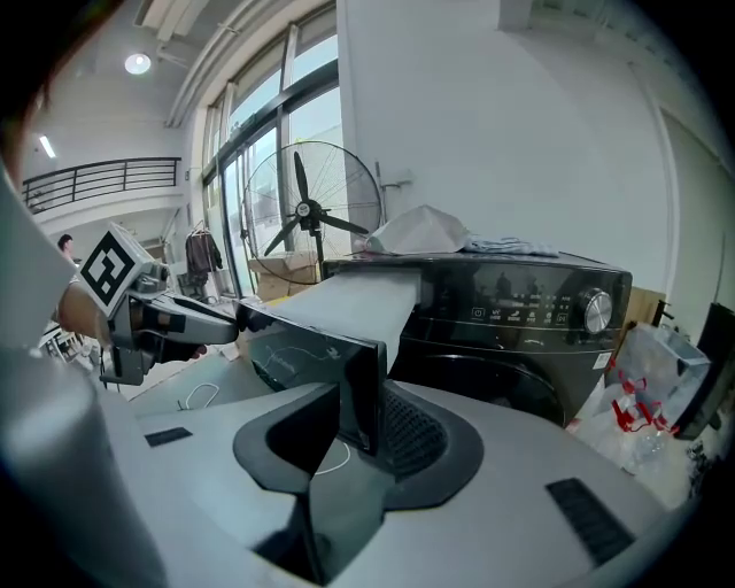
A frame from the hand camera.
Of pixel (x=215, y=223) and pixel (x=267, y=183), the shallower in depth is pixel (x=267, y=183).
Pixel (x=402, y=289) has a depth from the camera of 24 centimeters.
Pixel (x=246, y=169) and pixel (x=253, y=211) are 63 centimeters apart.
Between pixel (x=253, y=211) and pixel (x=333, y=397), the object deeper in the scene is pixel (x=253, y=211).
